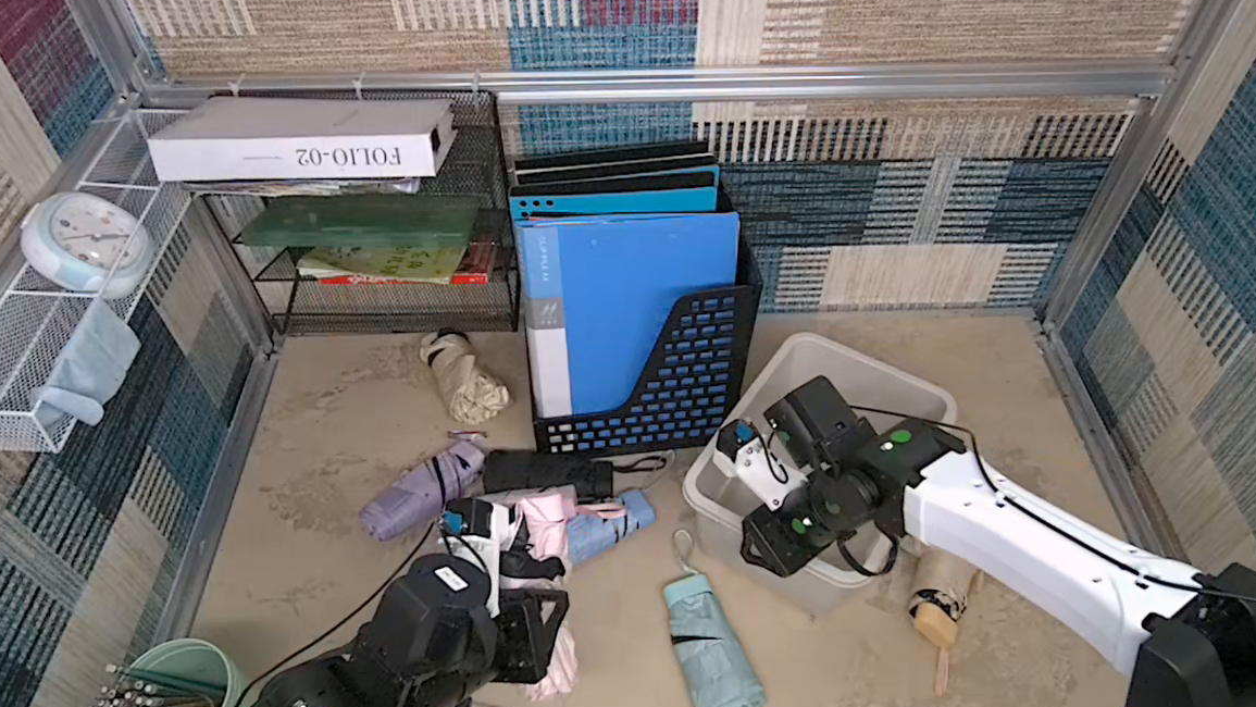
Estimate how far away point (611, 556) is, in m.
0.980
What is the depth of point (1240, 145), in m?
0.888
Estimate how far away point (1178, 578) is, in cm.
47.9
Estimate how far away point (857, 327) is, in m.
1.229
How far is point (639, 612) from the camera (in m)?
0.952
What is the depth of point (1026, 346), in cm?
121.3
